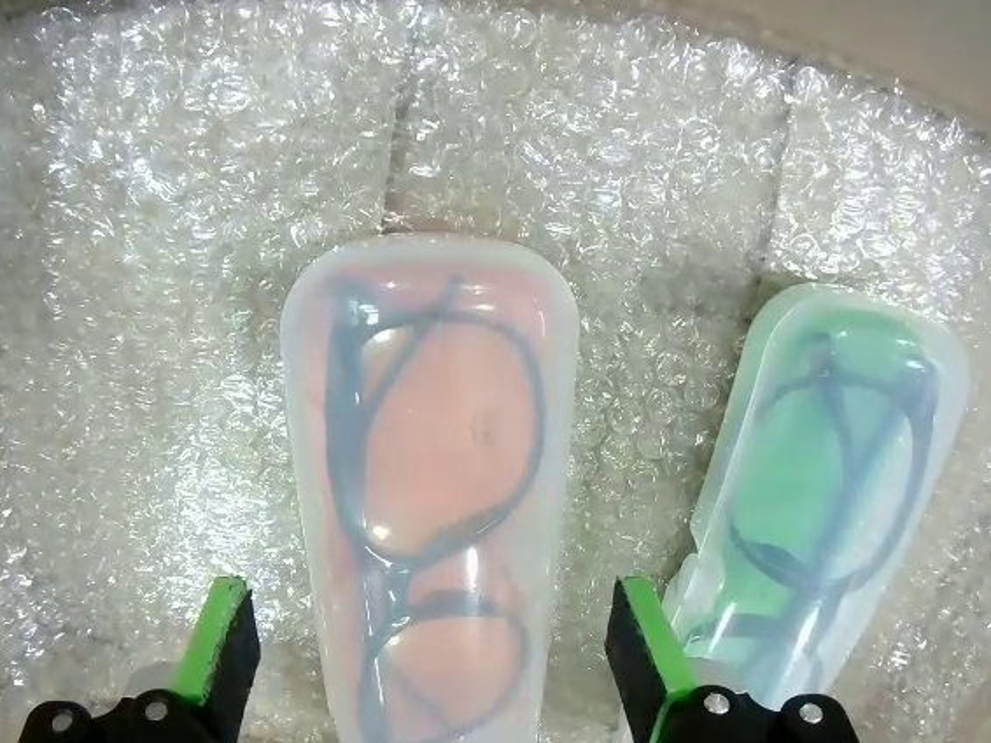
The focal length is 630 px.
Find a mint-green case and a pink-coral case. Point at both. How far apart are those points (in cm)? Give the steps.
Mint-green case: pixel (836, 475), depth ≈ 14.0 cm
Pink-coral case: pixel (428, 509), depth ≈ 15.3 cm
Difference across the image ≈ 10.1 cm
Depth difference = 15.3 − 14.0 = 1.3 cm
Total distance = √(difference across the image² + depth difference²) = √(10.1² + 1.3²) = 10.2 cm
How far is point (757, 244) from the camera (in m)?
0.137
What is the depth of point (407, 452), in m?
0.147
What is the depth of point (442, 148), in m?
0.128
